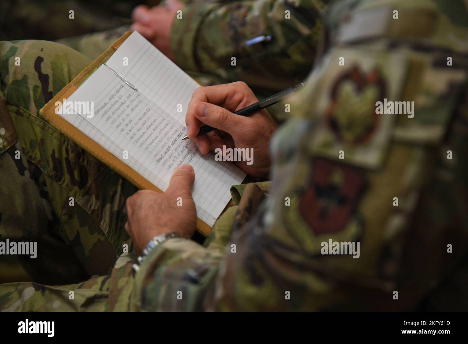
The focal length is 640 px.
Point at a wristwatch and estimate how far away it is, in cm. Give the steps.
Position in the image: (153, 245)
Edge pixels: (132, 265), (174, 231)
Apparent size = √((174 − 132)² + (265 − 231)²) = 54 px
Real size ≈ 4.9 cm
Depth = focal length × real size / apparent size = 640 × 4.9 / 54 = 58.1 cm
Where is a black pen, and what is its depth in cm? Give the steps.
Position in the image: (254, 107)
Edge pixels: (183, 139), (302, 85)
Apparent size = √((302 − 183)² + (139 − 85)²) = 131 px
Real size ≈ 13.9 cm
Depth = focal length × real size / apparent size = 640 × 13.9 / 131 = 67.9 cm
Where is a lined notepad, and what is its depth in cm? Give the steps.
Position in the image: (151, 123)
Edge pixels: (103, 65), (223, 208)
Apparent size = √((223 − 103)² + (208 − 65)²) = 187 px
Real size ≈ 19.3 cm
Depth = focal length × real size / apparent size = 640 × 19.3 / 187 = 66.1 cm
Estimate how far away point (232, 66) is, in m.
0.832
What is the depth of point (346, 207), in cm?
44.9
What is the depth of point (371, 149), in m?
0.444
